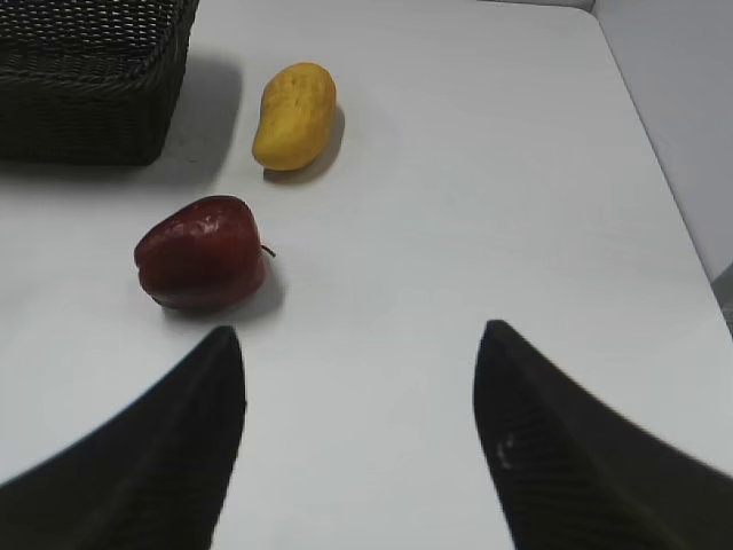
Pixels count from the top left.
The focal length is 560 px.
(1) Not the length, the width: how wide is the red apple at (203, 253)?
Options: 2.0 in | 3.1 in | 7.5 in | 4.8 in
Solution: 3.1 in
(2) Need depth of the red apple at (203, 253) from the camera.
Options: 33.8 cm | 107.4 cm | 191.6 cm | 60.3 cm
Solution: 33.8 cm
